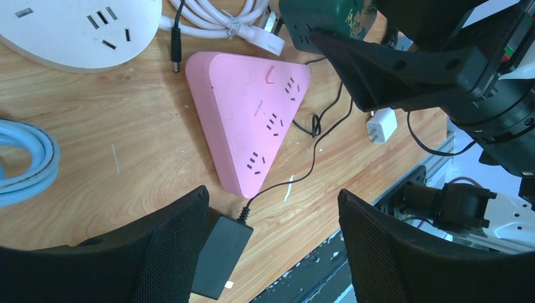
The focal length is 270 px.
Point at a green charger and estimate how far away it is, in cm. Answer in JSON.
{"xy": [340, 17], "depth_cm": 19.4}
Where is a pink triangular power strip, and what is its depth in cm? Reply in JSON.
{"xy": [248, 88], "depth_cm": 22.6}
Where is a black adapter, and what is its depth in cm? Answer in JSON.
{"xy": [227, 235], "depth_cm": 25.0}
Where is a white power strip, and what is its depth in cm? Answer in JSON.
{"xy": [79, 36], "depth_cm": 16.0}
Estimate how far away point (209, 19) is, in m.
0.229
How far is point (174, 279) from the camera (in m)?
0.097
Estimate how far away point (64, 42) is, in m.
0.156
